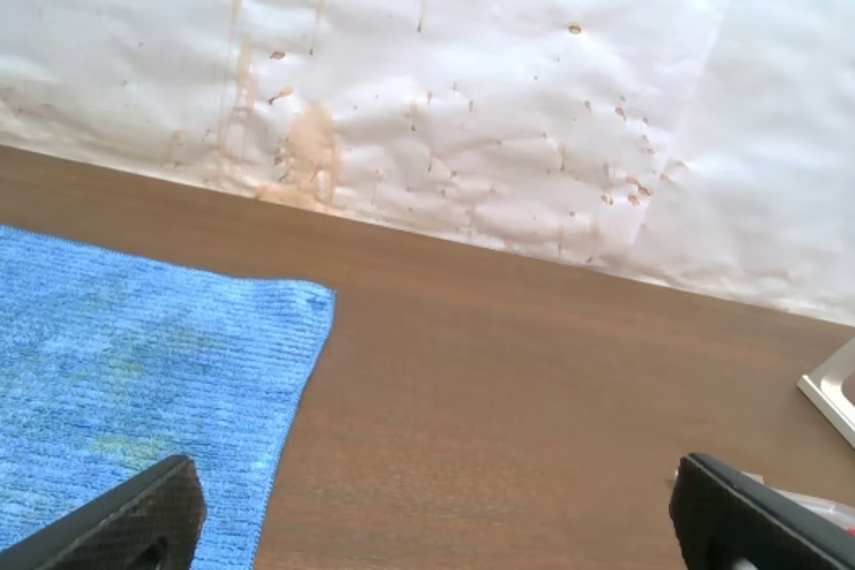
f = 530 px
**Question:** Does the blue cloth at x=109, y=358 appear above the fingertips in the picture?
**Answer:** Yes.

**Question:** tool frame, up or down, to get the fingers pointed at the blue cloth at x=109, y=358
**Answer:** In the tool frame, pointing straight at the blue cloth at x=109, y=358 requires the gripper to move down.

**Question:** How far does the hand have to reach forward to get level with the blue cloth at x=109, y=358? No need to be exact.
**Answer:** Along the gripper's pointing direction, the blue cloth at x=109, y=358 lies ahead of the fingertips by 8 inches.

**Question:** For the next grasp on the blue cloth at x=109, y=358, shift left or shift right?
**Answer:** In this image, the blue cloth at x=109, y=358 sits on the gripper's left.

